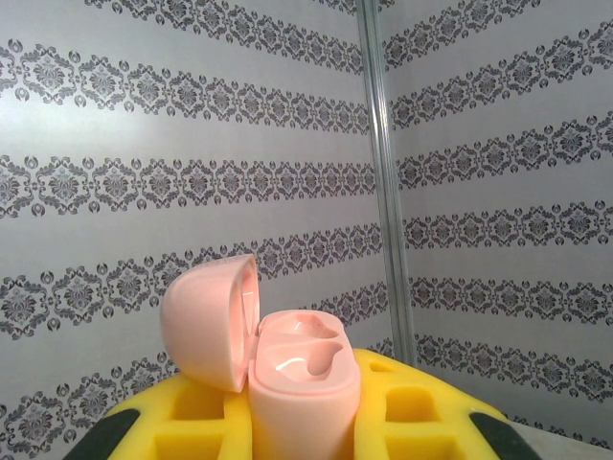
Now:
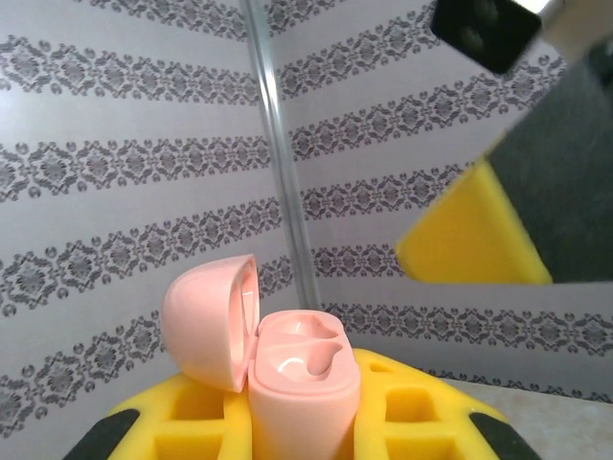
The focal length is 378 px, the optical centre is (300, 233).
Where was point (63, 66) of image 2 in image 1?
[214, 95]
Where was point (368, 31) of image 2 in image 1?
[490, 65]
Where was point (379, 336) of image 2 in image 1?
[477, 377]
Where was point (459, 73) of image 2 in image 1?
[593, 108]
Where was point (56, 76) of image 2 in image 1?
[208, 103]
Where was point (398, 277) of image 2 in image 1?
[504, 316]
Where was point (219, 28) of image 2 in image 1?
[340, 62]
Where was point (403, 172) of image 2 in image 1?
[519, 207]
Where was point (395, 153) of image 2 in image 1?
[510, 187]
